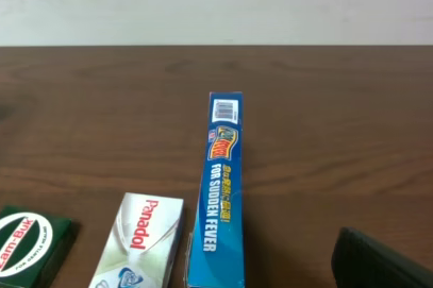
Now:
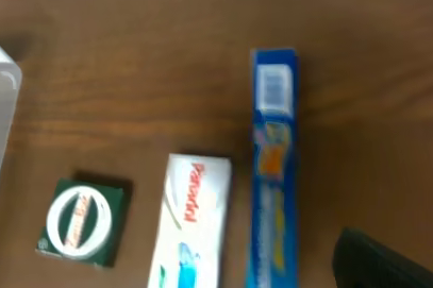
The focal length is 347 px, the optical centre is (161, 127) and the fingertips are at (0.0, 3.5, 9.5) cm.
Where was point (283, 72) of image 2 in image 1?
[233, 103]
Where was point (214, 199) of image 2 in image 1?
[165, 229]
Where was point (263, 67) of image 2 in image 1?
[216, 100]
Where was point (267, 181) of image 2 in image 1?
[216, 160]
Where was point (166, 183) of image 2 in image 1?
[117, 216]
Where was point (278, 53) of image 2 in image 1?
[228, 95]
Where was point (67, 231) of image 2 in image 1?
out of view
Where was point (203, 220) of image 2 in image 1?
[152, 247]
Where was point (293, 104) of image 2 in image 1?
[240, 121]
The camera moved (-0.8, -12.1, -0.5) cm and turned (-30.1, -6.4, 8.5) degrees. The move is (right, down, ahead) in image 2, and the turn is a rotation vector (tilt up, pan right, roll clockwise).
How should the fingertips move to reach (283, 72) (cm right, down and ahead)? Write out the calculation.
In image 1: (233, 103)
Lens distortion: small
Corrected for the turn = (233, 103) rotated by (30.1, 6.4, -8.5) degrees = (275, -130)
Parallax in y = -130 − 72 = -202 px
Pixels from centre = -130 − 127 = -257 px
Depth = (focal length × move down − pixels from centre × move ahead) ÷ parallax = (347 × (-12.1) − (-257) × (-0.5)) ÷ (-202) = (-4198.7 − 128.5) ÷ (-202) = -4327.2 ÷ (-202) = 21.4 cm
Right of the camera = (x − centre x) × depth ÷ focal length = (283 − 161) × 21.4 ÷ 347 = 7.5 cm
Down from the camera = (y − centre y) × depth ÷ focal length = (72 − 127) × 21.4 ÷ 347 = -3.4 cm
From the fingertips = (right, down, depth) − fingertips = (7.5, -3.4, 21.4) − (0.0, 3.5, 9.5) = (7.5, -6.9, 11.9) cm
Would closing now pinch that exact spot? no
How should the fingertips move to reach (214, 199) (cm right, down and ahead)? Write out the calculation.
In image 1: (165, 229)
Lens distortion: small
Corrected for the turn = (165, 229) rotated by (30.1, 6.4, -8.5) degrees = (206, 38)
Parallax in y = 38 − 199 = -161 px
Pixels from centre = 38 − 127 = -89 px
Depth = (focal length × move down − pixels from centre × move ahead) ÷ parallax = (347 × (-12.1) − (-89) × (-0.5)) ÷ (-161) = (-4198.7 − 44.5) ÷ (-161) = -4243.2 ÷ (-161) = 26.4 cm
Right of the camera = (x − centre x) × depth ÷ focal length = (214 − 161) × 26.4 ÷ 347 = 4.0 cm
Down from the camera = (y − centre y) × depth ÷ focal length = (199 − 127) × 26.4 ÷ 347 = 5.5 cm
From the fingertips = (right, down, depth) − fingertips = (4.0, 5.5, 26.4) − (0.0, 3.5, 9.5) = (4.0, 2.0, 16.9) cm
Would closing now pinch that exact spot? no
